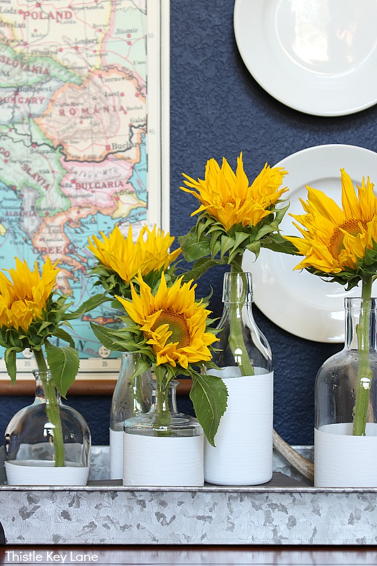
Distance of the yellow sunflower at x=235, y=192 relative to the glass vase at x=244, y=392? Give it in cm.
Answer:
Just about 26.0cm.
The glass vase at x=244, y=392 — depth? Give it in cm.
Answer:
I'd estimate 117.2cm.
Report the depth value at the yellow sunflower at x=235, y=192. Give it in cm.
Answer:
Close to 114.5cm.
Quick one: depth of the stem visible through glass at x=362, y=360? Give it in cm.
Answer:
117.2cm, roughly.
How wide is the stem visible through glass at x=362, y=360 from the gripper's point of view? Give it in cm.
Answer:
My estimate is 1.3cm.
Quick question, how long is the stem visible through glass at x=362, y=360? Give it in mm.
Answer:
It's 206mm long.
